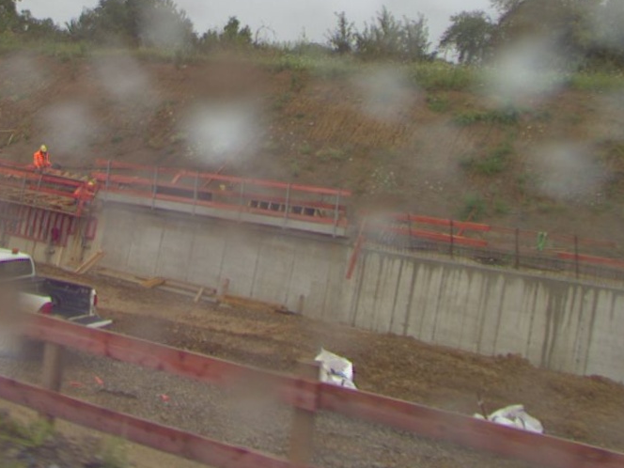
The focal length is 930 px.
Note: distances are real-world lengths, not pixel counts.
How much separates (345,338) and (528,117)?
50.6ft

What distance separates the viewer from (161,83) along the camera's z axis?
43.2m

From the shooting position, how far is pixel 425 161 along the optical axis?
34.9m

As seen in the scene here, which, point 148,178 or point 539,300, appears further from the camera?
point 148,178

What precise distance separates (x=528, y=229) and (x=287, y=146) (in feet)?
36.1

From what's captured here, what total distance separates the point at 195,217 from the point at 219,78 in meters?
11.3

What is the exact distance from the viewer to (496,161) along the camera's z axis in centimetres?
3399

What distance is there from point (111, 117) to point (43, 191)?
6.36 m

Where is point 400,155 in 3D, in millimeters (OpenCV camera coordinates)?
(3145, -2837, 35500)

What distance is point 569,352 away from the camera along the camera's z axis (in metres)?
28.1

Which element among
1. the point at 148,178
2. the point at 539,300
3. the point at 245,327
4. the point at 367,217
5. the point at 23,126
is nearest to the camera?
the point at 245,327

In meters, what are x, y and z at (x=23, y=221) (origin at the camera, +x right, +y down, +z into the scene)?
(-11.52, -0.40, 35.92)

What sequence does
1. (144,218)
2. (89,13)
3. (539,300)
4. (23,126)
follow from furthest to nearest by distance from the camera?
1. (89,13)
2. (23,126)
3. (144,218)
4. (539,300)

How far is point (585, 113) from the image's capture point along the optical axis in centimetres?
3583

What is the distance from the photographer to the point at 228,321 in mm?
25186

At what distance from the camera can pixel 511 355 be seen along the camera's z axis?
2421cm

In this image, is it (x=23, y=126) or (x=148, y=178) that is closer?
(x=148, y=178)

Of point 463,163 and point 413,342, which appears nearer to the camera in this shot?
point 413,342

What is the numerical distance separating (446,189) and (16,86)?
23584mm

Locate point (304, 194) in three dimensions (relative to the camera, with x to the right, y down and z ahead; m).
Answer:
(-0.36, -1.40, 34.33)

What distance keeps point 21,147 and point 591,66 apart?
26.6m

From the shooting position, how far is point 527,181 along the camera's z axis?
109ft

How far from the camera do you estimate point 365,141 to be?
3653cm
